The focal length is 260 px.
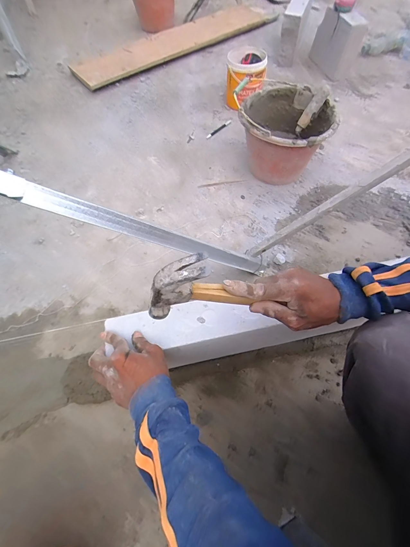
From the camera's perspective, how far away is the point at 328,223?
807 mm

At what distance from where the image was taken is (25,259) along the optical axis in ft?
2.535

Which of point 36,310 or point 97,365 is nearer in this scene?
point 97,365

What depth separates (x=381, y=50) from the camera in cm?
139.1

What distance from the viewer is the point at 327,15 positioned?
1145 mm

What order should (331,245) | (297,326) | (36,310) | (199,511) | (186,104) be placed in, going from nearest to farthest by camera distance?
(199,511)
(297,326)
(36,310)
(331,245)
(186,104)

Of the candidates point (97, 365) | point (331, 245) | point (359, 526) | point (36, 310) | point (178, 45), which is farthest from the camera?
point (178, 45)

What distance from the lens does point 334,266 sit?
72.6 cm

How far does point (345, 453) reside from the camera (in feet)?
1.730

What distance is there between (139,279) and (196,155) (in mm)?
565

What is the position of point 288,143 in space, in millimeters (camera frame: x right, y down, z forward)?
(229, -358, 703)

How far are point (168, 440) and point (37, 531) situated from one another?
47.0 centimetres

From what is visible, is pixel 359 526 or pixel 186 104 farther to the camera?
pixel 186 104

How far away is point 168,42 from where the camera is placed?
4.399 ft

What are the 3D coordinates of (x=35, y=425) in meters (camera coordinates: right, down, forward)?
(-0.379, 0.340, 0.573)

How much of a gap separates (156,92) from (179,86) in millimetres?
126

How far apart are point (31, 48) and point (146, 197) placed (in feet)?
4.542

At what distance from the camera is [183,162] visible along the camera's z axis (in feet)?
3.175

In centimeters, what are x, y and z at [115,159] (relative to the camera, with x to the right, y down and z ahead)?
(-34.7, -44.2, 99.1)

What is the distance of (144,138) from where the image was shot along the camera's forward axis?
105.6 cm

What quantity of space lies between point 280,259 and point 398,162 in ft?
1.143

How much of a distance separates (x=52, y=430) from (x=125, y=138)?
1.026 metres

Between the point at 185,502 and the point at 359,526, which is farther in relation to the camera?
the point at 359,526
